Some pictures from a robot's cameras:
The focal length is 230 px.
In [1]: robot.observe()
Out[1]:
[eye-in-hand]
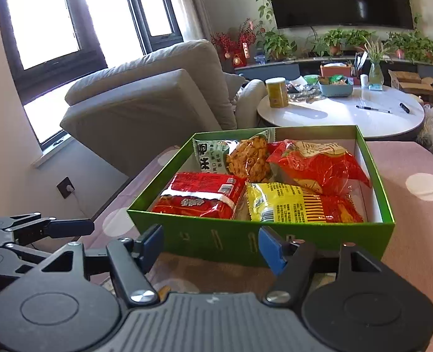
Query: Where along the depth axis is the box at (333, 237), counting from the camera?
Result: 172 millimeters.
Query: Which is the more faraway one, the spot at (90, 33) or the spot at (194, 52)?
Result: The spot at (90, 33).
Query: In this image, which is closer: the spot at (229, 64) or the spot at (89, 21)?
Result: The spot at (89, 21).
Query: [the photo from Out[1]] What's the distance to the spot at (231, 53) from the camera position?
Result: 2163 millimeters.
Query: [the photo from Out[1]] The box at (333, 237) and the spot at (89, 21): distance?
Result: 1651 millimeters.
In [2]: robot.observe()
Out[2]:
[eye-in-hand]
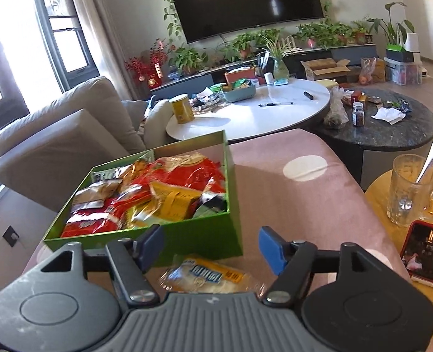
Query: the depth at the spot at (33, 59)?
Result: 1210 millimeters.
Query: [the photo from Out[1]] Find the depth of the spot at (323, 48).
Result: 1859 millimeters.
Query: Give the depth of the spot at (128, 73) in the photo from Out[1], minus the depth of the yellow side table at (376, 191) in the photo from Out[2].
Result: 216 millimeters.
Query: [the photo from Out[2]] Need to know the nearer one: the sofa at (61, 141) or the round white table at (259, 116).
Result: The sofa.
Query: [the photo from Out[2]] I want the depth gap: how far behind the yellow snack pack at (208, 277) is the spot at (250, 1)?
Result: 1700 millimeters.
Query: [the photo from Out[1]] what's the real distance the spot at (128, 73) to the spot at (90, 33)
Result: 958 millimeters.
